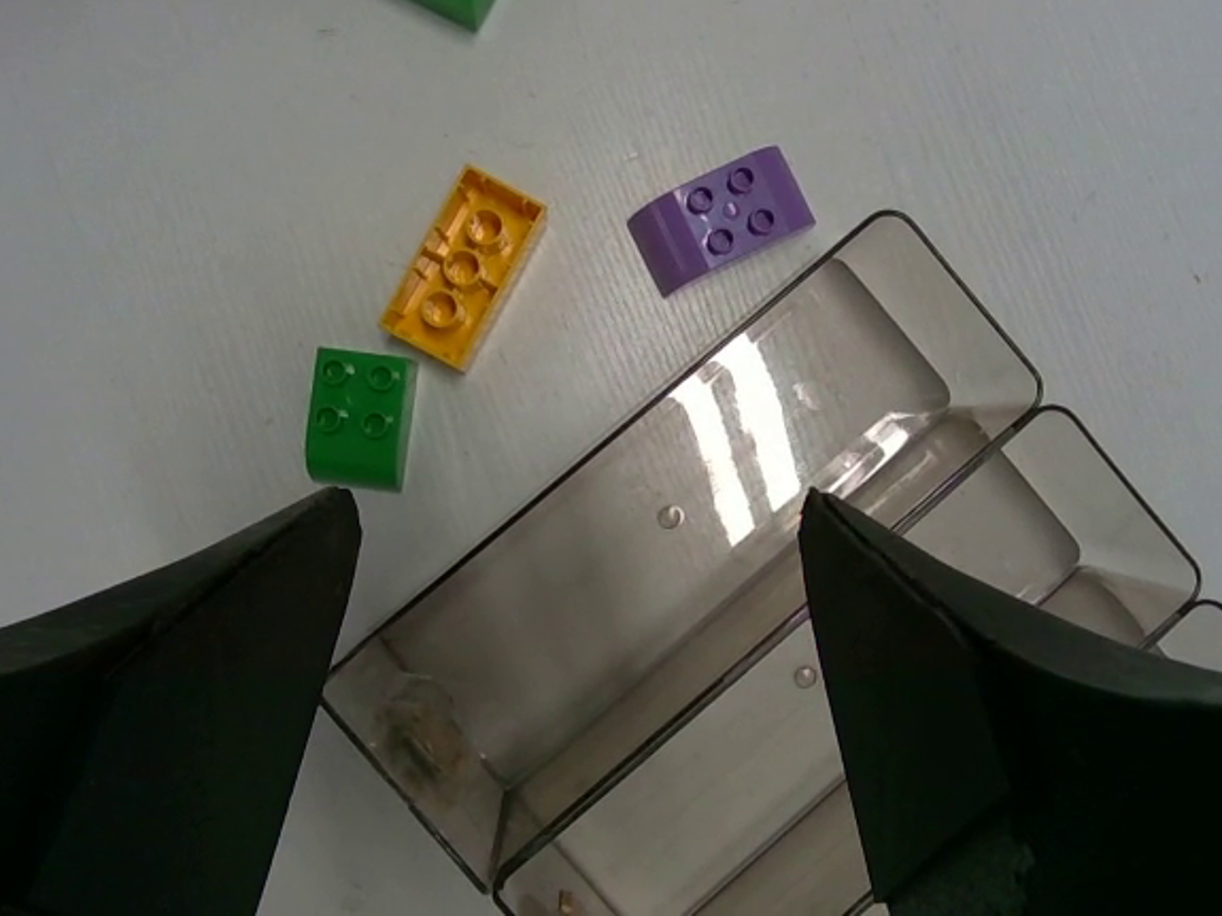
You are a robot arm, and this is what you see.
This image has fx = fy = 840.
**Question:** What's the orange-yellow lego's width? Report lengths in cm.
**Answer:** roughly 3.4cm

**Question:** How long is it, the purple brick at (747, 205)? Report lengths in cm.
**Answer:** roughly 6.0cm

**Question:** What's the physical length of the orange-yellow lego? Report lengths in cm.
**Answer:** roughly 6.4cm

**Question:** What width must the gripper clear to close on the purple brick at (747, 205)? Report lengths in cm.
**Answer:** roughly 3.1cm

**Question:** Could you estimate how far the orange-yellow lego is from the camera? Report lengths in cm.
**Answer:** roughly 29.5cm

**Question:** distance camera the green brick at (364, 389)
Report lengths in cm.
**Answer:** roughly 28.4cm

**Question:** How far back from the lens is the purple brick at (747, 205)? Report lengths in cm.
**Answer:** roughly 29.2cm

